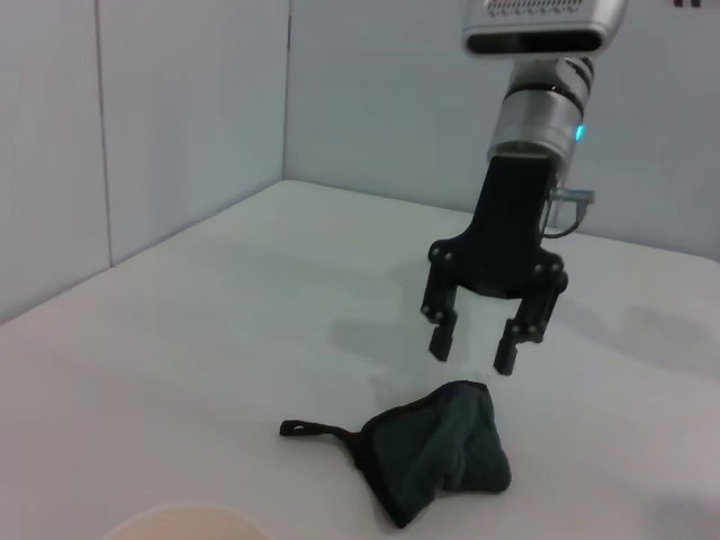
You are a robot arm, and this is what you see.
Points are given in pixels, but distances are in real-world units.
- measured distance the point at (530,213) to the point at (626,186): 49.3 cm
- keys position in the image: no keys in view
